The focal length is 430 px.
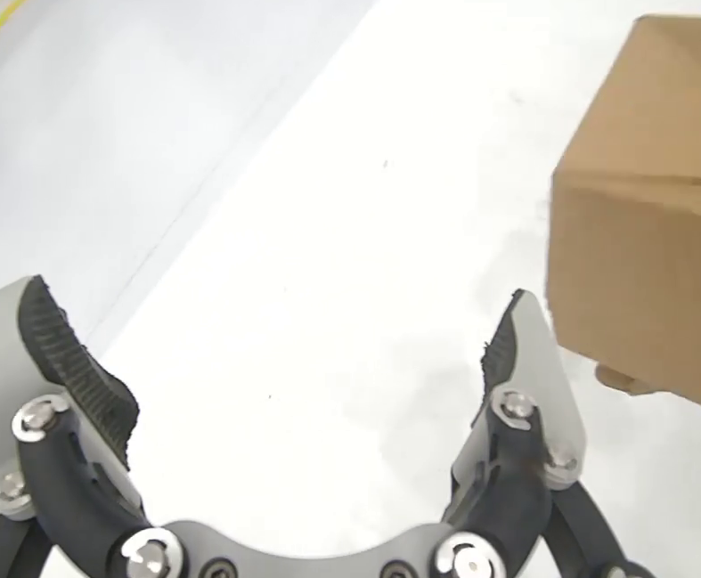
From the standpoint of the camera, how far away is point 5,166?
5.037ft

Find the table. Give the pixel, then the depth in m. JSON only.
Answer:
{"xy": [328, 176], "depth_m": 0.479}

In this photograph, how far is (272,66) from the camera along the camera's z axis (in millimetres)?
1481

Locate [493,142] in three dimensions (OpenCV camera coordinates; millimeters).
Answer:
(152, -155, 464)

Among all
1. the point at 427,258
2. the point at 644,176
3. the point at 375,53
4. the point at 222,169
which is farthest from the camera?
the point at 222,169

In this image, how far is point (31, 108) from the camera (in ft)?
5.323

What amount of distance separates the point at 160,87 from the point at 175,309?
1.449m

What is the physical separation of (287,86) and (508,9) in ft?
3.510

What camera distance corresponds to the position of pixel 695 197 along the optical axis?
11.6 centimetres

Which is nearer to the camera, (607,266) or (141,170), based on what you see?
(607,266)

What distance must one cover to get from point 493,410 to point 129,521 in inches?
2.82

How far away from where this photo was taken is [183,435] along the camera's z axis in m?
0.403

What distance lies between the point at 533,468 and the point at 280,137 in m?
0.491

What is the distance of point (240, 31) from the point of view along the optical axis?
156.4cm

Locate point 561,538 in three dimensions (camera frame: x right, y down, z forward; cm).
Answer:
(4.1, 4.9, 8.6)

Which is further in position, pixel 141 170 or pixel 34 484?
pixel 141 170

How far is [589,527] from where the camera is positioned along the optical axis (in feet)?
0.277

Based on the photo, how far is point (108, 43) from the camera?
5.501 ft
